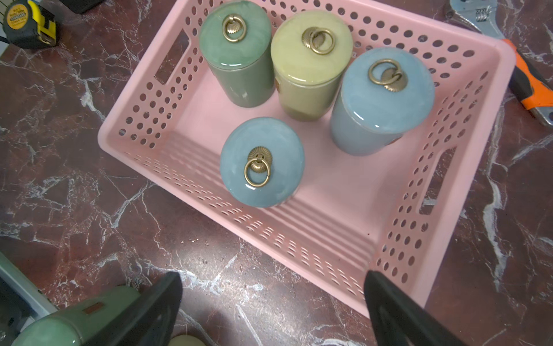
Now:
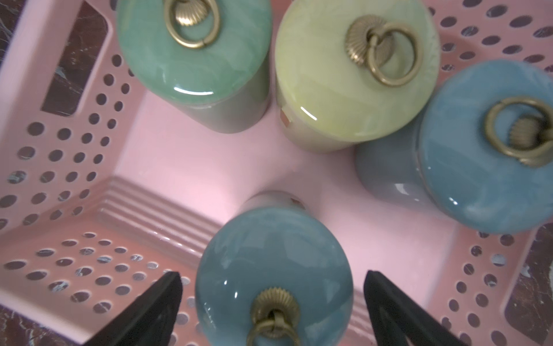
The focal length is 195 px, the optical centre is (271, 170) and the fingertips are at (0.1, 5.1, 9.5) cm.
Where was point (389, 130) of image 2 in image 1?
[327, 79]
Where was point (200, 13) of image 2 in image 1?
[237, 28]
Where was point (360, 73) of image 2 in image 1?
[309, 51]
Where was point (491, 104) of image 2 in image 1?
[372, 65]
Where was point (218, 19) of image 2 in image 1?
[245, 30]
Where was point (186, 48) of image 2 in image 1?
[229, 41]
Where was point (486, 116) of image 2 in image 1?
[368, 70]
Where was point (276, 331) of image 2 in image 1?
[259, 164]
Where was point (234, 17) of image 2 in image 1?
[252, 30]
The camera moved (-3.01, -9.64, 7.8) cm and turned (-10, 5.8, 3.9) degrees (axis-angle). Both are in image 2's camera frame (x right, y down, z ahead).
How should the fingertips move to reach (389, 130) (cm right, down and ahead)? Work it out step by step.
Same point in image 1: (327, 79)
Lens distortion: small, but non-square pixels can throw off triangulation
Depth ≈ 9.3 cm
Right of the camera = (x − centre x) × depth / focal length = (389 − 271) × 9.3 / 195 = 5.6 cm
Down from the camera = (y − centre y) × depth / focal length = (130 − 170) × 9.3 / 195 = -1.9 cm
Offset = (right, down, depth) − fingertips = (5.6, -1.9, 9.3) − (0.1, 5.1, 9.5) = (5.5, -7.0, -0.2) cm
Between the fingers? no
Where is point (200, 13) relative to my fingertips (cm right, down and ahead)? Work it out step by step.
Same point in image 1: (237, 28)
Lens distortion: small, but non-square pixels can throw off triangulation
Depth ≈ 8.7 cm
Right of the camera ≈ -3.2 cm
Down from the camera ≈ -6.5 cm
Offset = (right, down, depth) − fingertips = (-3.2, -6.5, 8.7) − (0.1, 5.1, 9.5) = (-3.3, -11.6, -0.8) cm
Between the fingers? no
